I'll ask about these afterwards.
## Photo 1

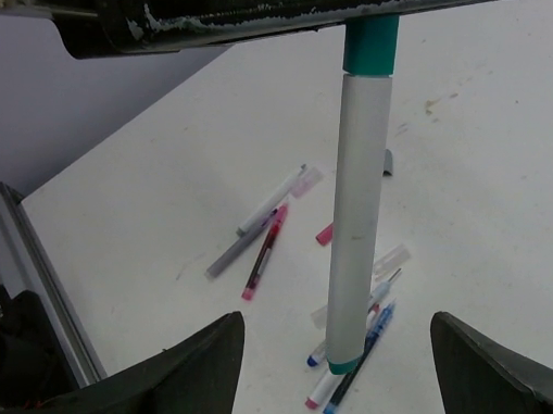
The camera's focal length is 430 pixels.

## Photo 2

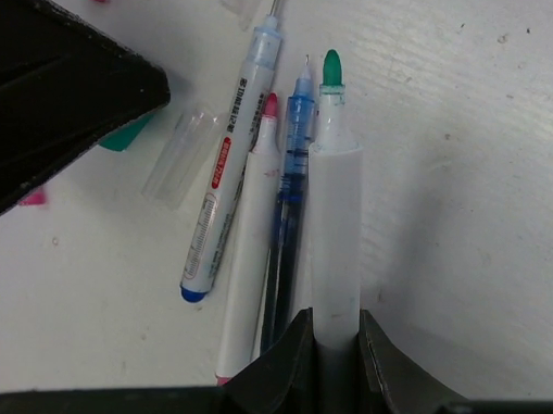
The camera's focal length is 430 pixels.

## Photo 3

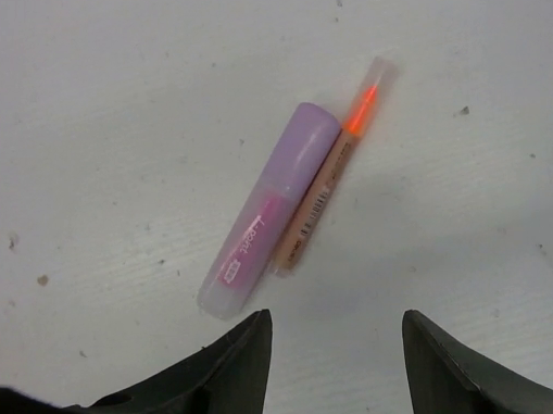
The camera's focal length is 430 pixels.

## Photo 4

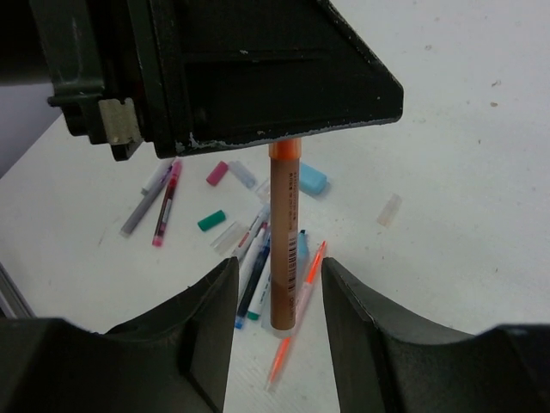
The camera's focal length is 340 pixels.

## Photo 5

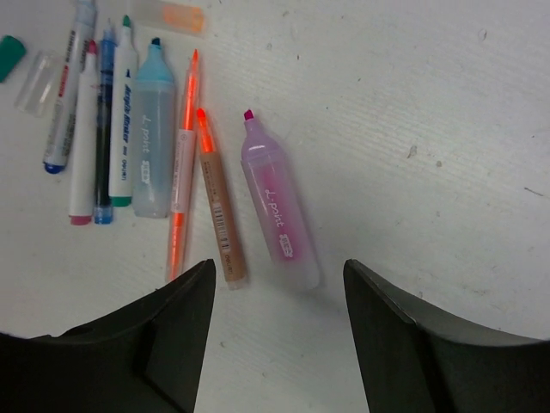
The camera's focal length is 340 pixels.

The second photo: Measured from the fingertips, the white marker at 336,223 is 58 mm away.
